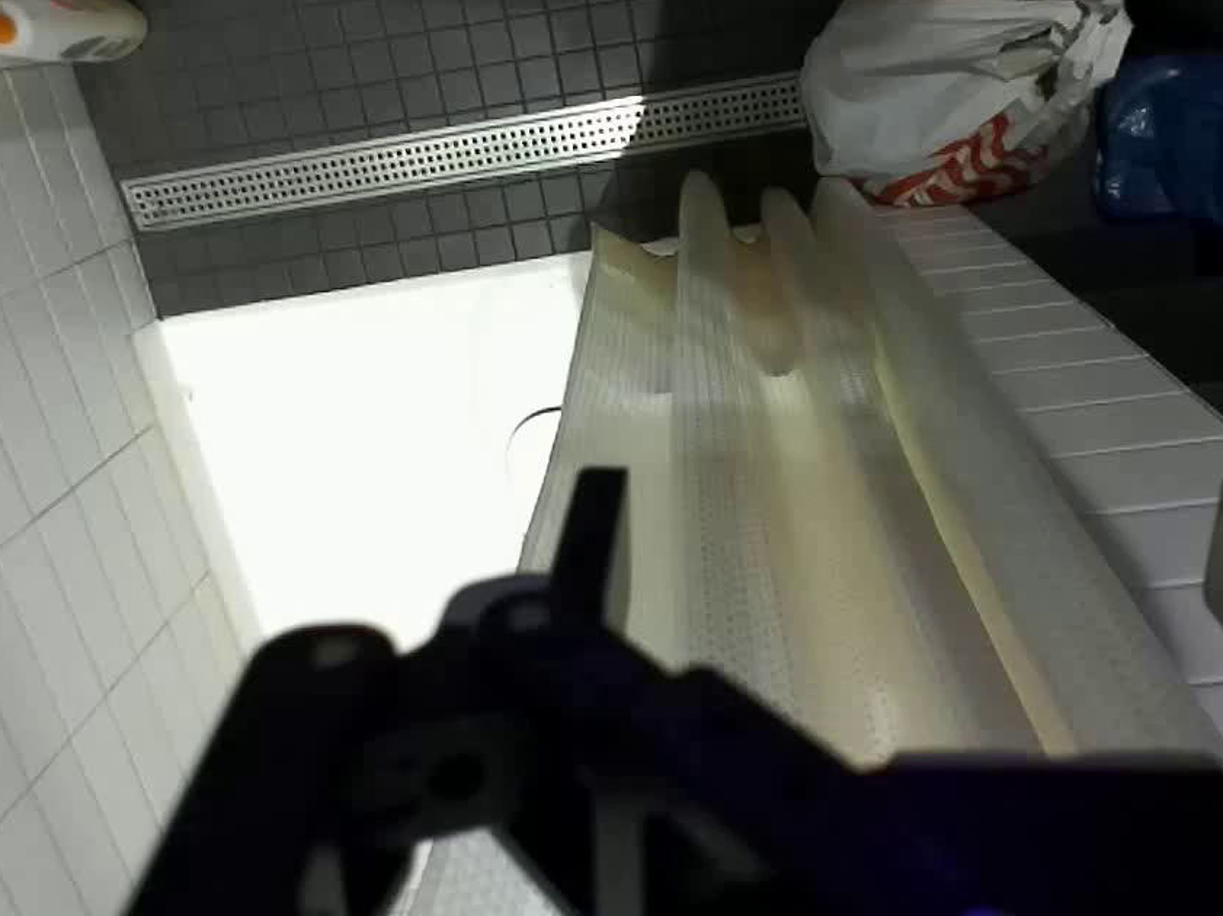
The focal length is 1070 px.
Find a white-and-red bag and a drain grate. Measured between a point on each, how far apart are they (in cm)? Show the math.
White-and-red bag: pixel (966, 53), depth ≈ 121.0 cm
Drain grate: pixel (572, 135), depth ≈ 144.5 cm
Gap across the image ≈ 48.2 cm
Depth gap = 144.5 - 121.0 = 23.5 cm
Straight-line distance = sqrt(gap across the image^2 + depth gap^2) = sqrt(48.2^2 + 23.5^2) = 53.6 cm
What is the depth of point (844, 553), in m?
0.588
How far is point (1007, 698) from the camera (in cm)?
43.4
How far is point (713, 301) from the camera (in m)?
0.922
